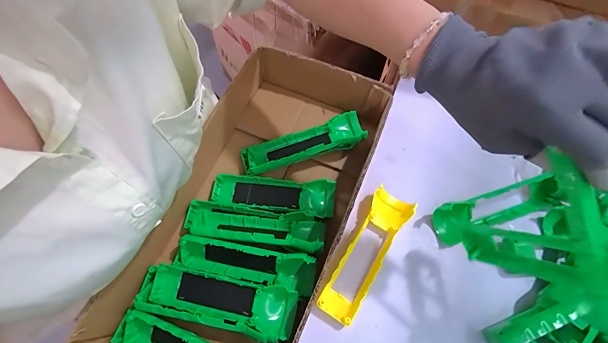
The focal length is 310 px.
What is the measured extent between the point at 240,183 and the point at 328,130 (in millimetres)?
145

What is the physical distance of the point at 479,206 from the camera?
0.411 metres

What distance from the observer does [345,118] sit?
443 mm

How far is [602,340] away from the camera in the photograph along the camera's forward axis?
0.312m

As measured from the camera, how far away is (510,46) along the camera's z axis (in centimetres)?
20.1

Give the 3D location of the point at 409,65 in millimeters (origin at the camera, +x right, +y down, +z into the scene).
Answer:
(84, -85, 249)

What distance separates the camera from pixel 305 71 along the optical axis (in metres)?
0.465

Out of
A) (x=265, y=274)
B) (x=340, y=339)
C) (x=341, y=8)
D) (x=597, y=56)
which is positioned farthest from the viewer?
(x=265, y=274)

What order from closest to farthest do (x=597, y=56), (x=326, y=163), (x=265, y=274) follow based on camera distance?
(x=597, y=56) → (x=265, y=274) → (x=326, y=163)

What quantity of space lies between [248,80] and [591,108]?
383 mm

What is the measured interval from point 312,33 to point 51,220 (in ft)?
2.066

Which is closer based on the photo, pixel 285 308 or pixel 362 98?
pixel 285 308

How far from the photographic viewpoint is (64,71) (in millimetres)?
170

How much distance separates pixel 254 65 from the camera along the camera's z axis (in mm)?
451

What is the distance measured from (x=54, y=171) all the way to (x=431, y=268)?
371 millimetres

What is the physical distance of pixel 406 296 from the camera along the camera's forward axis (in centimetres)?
35.4

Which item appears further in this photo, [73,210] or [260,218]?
[260,218]

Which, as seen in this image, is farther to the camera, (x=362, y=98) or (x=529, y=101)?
(x=362, y=98)

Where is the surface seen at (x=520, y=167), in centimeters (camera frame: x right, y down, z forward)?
(29.6, -0.5, 42.4)

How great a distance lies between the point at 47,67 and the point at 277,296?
28.5 centimetres

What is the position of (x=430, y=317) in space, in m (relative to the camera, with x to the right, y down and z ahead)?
(0.140, 0.162, 0.345)

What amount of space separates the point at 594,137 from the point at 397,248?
0.237 metres

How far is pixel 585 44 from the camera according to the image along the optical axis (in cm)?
17.7
